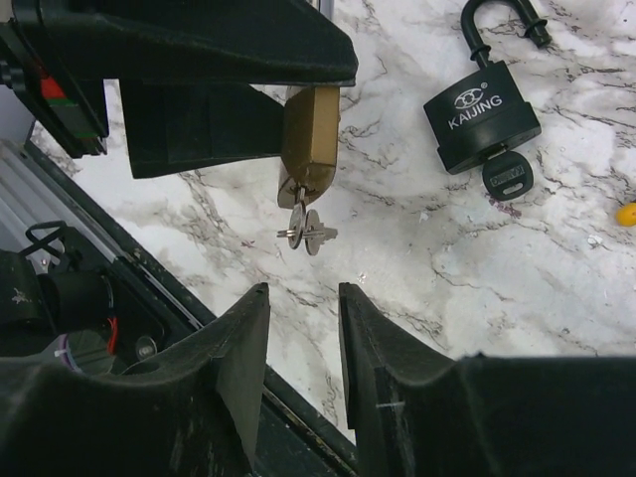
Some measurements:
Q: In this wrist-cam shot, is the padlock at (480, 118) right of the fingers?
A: Yes.
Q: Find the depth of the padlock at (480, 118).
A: Roughly 22.8 cm.
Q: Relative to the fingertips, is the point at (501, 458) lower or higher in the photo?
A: Lower.
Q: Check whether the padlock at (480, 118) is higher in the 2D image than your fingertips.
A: Yes.
